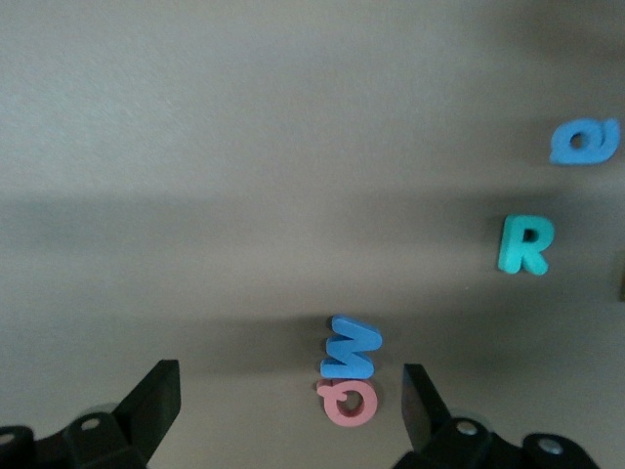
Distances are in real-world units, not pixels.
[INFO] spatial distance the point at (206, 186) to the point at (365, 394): 156 millimetres.
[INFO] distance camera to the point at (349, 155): 209 millimetres.
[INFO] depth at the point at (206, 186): 211 millimetres.
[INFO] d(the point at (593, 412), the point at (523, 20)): 244 millimetres.
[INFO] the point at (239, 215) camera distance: 214 millimetres.
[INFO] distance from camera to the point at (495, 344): 234 millimetres.
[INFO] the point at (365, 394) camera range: 231 millimetres.
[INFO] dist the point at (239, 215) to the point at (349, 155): 70 millimetres.
